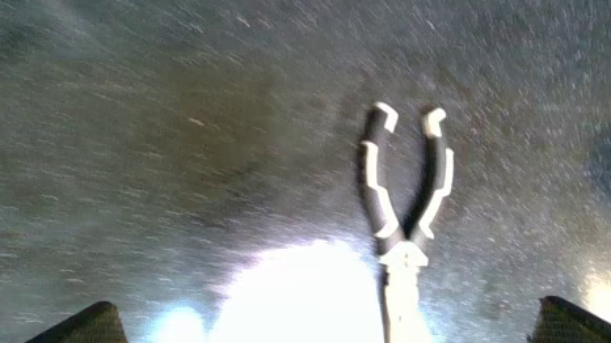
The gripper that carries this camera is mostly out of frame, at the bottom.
**Question:** How far apart are the jaw tips and the pliers at (403, 257)? [millimetres] Answer in JSON.
**Answer:** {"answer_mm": 186}

